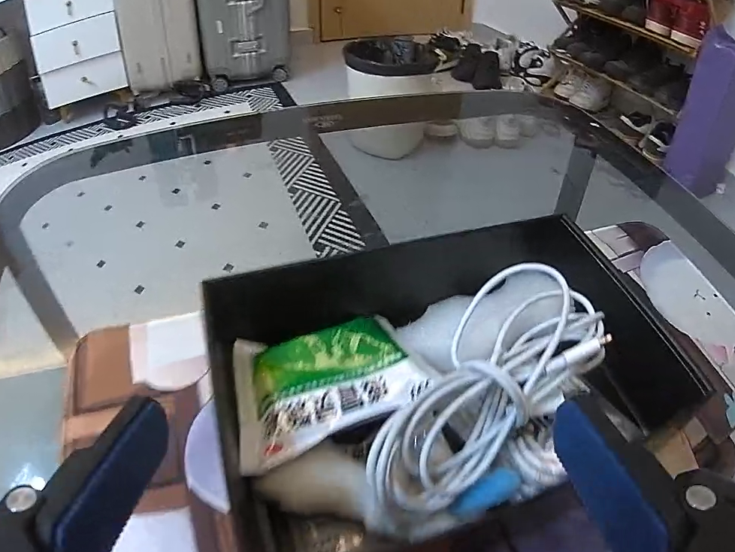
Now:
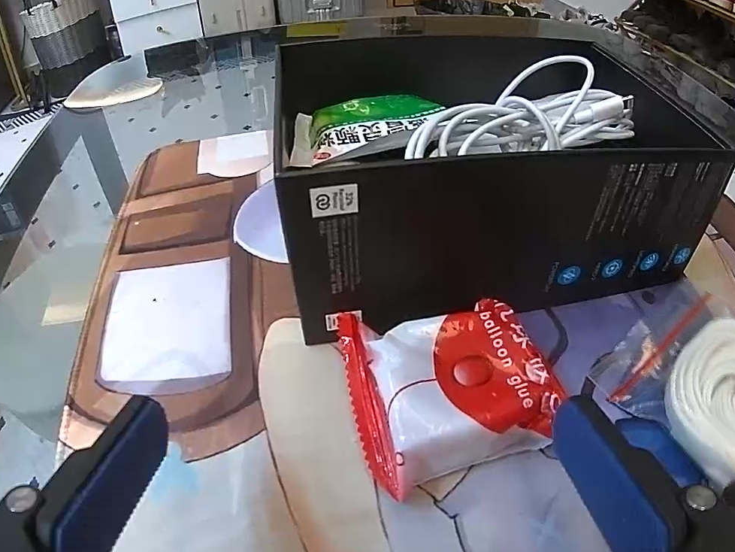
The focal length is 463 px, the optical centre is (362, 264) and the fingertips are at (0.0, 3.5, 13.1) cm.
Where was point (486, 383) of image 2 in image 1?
out of view
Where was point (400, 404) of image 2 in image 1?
out of view
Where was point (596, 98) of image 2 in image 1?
[569, 342]
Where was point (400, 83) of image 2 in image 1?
[349, 293]
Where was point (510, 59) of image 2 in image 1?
[469, 255]
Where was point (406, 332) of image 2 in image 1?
out of view
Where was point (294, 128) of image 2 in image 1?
[233, 369]
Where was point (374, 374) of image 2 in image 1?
out of view
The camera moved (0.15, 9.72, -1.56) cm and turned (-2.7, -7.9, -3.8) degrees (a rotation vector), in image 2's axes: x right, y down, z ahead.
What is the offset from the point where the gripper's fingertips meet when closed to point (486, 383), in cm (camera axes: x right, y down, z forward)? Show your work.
Match in image 1: out of view, so can't triangulate
Depth by eye ≈ 12.9 cm
Right of the camera ≈ 3.6 cm
Down from the camera ≈ 3.5 cm
From the fingertips = (right, down, depth) - fingertips = (3.6, 3.5, 12.9) - (0.0, 3.5, 13.1) = (3.6, 0.0, -0.2) cm
Between the fingers? maybe
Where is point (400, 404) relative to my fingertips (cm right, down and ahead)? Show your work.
Match in image 1: out of view, so can't triangulate
Depth by eye ≈ 12.5 cm
Right of the camera = (x - centre x) × depth / focal length = (400 - 362) × 12.5 / 463 = 1.0 cm
Down from the camera = (y - centre y) × depth / focal length = (404 - 264) × 12.5 / 463 = 3.8 cm
From the fingertips = (right, down, depth) - fingertips = (1.0, 3.8, 12.5) - (0.0, 3.5, 13.1) = (1.0, 0.3, -0.6) cm
Between the fingers? yes
